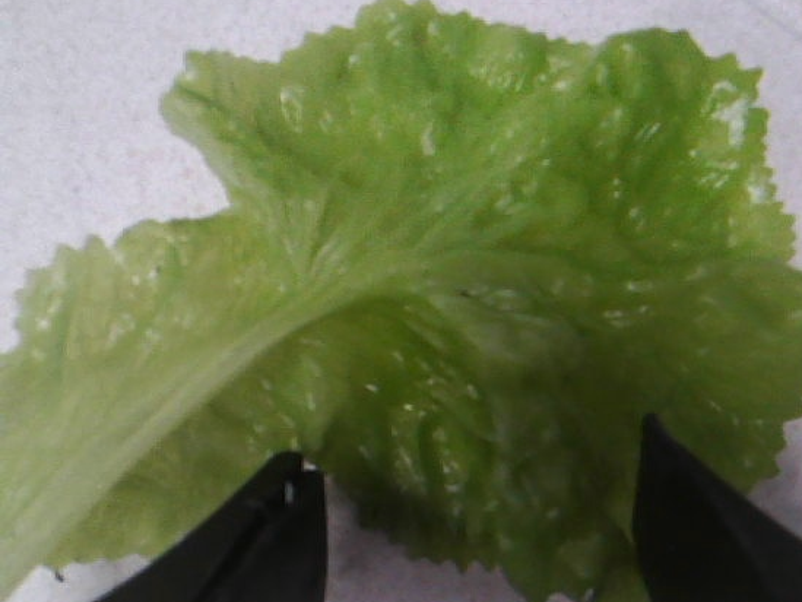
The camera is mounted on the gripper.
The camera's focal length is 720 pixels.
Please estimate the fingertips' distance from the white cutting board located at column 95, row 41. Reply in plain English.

The white cutting board is 119 millimeters away.

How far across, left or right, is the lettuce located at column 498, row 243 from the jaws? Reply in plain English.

Should be 3 millimeters right.

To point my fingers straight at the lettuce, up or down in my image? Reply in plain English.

Move up in the image.

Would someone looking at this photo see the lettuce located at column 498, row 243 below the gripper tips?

No.

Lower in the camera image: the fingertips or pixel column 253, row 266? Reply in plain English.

The fingertips are lower in the camera image.

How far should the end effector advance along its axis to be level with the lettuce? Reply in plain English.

20 millimeters more.

